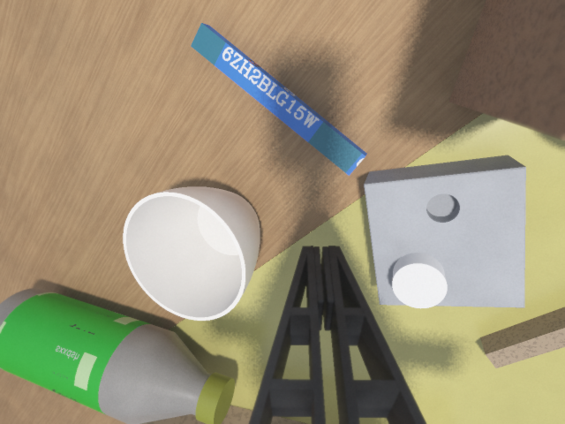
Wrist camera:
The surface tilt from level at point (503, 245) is 0 deg.
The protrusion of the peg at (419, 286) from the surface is 11 millimetres.
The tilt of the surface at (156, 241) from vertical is 13 deg.
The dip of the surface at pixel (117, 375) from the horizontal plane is 41 deg.
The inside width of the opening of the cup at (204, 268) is 67 millimetres.
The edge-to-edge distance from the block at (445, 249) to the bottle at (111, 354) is 119 millimetres.
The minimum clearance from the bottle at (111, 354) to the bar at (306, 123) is 156 millimetres.
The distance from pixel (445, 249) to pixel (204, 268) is 137 millimetres.
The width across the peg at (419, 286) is 22 millimetres.
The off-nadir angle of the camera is 27 deg.
